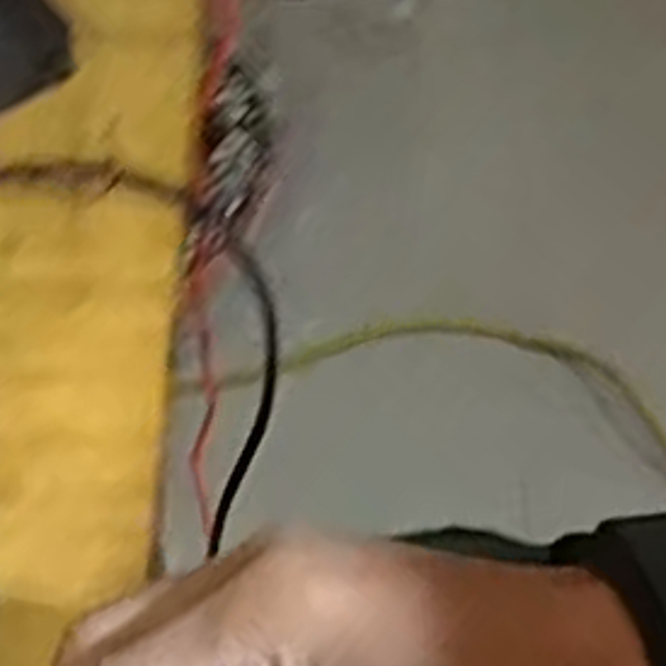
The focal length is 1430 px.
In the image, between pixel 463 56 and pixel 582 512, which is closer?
pixel 582 512

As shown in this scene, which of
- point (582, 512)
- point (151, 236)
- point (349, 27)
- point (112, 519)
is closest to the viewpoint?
point (112, 519)

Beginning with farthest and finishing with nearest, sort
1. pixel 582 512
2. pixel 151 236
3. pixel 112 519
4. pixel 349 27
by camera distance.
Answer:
pixel 349 27 → pixel 582 512 → pixel 151 236 → pixel 112 519

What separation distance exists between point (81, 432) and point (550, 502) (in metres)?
0.595

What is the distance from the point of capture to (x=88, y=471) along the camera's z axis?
1.563 feet

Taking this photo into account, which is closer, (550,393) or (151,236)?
(151,236)

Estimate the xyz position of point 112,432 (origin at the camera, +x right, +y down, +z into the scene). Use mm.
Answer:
(-74, 33, 484)

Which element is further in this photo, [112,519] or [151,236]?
[151,236]

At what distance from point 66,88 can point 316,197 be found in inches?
25.92

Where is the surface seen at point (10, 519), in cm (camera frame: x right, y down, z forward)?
(-10.4, 6.0, 46.9)

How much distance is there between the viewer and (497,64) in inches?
55.74

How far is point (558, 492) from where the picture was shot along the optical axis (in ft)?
3.361

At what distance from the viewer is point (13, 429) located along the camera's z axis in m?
0.482

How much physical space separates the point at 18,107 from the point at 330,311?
638 millimetres

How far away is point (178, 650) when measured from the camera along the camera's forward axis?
0.328m

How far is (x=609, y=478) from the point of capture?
1036 mm

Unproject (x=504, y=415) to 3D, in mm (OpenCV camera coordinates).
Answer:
(127, 60, 1053)

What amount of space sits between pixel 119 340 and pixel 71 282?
2.9 cm

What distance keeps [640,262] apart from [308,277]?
447mm

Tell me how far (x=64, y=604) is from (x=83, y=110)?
0.188 m

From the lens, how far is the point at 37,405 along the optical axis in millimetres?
487

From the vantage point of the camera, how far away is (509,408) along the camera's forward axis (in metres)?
1.057

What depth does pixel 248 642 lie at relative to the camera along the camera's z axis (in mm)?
326
